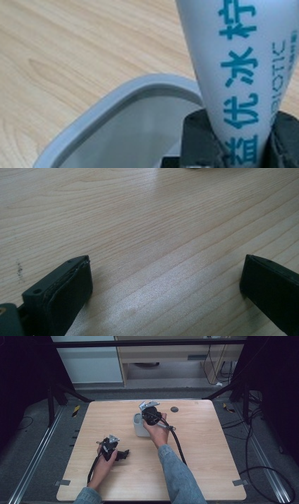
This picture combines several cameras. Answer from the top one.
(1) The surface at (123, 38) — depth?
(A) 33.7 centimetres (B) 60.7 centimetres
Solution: (A) 33.7 centimetres
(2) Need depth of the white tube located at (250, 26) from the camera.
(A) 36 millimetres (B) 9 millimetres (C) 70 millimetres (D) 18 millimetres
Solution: (C) 70 millimetres
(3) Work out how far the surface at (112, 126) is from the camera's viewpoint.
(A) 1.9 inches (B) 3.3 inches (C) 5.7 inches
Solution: (C) 5.7 inches
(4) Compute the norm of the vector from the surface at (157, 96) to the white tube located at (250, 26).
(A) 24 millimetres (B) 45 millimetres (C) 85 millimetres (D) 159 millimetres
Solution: (C) 85 millimetres
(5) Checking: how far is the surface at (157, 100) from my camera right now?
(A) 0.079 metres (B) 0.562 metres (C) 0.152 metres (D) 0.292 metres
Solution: (C) 0.152 metres
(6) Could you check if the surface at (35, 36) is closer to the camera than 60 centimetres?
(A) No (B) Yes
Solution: (B) Yes
